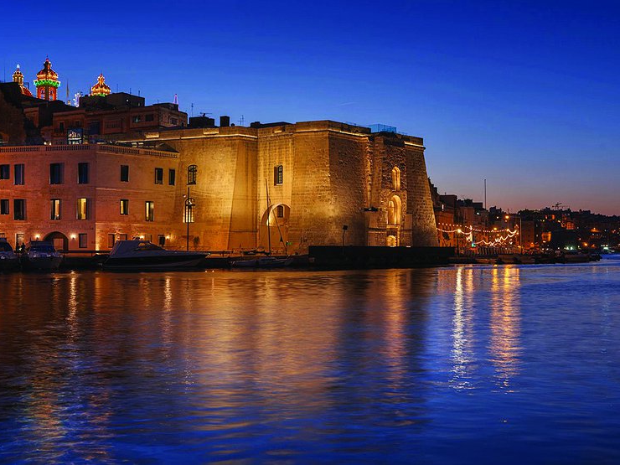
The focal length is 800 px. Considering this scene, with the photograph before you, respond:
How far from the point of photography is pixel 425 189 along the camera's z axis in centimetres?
7325

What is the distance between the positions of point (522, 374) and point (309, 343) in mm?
4529

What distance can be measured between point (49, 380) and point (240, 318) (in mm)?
8835

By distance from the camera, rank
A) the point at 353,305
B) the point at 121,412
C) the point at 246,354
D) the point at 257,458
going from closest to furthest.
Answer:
the point at 257,458 < the point at 121,412 < the point at 246,354 < the point at 353,305

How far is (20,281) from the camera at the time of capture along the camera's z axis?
35300 mm

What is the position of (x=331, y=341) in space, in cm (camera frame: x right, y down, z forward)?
(40, 204, 1498)

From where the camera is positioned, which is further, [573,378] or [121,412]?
[573,378]

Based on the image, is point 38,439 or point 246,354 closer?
point 38,439

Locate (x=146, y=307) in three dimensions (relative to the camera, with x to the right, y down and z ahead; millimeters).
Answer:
(-4535, 2088, 22185)

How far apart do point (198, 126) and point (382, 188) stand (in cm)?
1826

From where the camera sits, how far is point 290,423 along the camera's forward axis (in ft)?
26.6

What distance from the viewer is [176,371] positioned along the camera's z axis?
11.3 m

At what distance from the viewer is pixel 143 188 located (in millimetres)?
62427

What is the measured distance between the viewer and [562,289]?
115 feet

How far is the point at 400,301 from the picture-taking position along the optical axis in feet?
84.0

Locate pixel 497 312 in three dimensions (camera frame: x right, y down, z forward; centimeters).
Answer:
(512, 220, 2184)

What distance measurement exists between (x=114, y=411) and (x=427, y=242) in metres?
66.0

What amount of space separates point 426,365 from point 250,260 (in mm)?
44280

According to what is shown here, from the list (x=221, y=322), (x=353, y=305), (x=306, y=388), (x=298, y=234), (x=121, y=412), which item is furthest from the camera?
(x=298, y=234)

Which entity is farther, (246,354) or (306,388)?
(246,354)

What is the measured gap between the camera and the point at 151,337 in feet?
50.5

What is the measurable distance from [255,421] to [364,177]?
59.3 metres

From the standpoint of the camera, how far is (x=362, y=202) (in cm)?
6641
